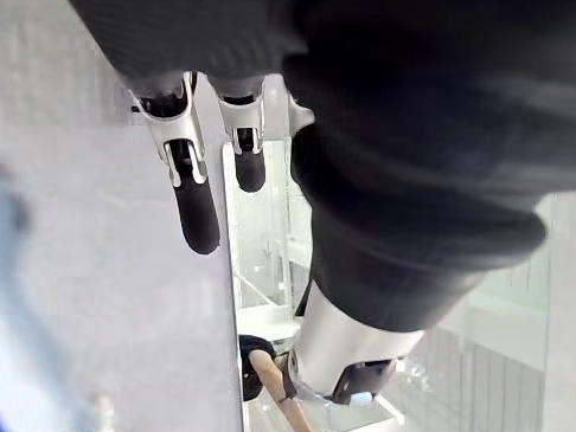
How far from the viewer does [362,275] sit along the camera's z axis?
89mm

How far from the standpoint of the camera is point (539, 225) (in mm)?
69

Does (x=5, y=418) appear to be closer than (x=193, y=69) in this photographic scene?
No

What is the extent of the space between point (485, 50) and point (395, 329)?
0.265 ft

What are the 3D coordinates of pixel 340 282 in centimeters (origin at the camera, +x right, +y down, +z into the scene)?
(1.4, 1.8, 9.8)

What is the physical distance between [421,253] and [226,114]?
0.324 feet

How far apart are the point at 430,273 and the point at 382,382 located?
0.261ft

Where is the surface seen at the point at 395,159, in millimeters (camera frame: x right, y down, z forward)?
(19, -10, 63)

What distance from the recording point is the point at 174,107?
0.105 m

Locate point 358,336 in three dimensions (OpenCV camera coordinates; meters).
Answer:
(0.023, 0.039, 0.114)

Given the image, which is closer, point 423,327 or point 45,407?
point 423,327

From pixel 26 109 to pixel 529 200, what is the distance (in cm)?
39.7

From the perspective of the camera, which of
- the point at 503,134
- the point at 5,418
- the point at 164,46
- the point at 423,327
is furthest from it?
the point at 5,418

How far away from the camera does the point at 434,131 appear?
5.9cm

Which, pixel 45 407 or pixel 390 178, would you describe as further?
pixel 45 407

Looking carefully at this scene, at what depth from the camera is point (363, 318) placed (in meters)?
0.106

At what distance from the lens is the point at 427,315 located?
100 millimetres

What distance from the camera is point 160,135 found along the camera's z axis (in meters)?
0.118

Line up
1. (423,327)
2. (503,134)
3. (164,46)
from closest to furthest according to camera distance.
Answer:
(503,134)
(164,46)
(423,327)

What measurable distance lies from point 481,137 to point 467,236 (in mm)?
20

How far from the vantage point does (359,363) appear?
0.409 feet

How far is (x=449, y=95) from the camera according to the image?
0.189 ft
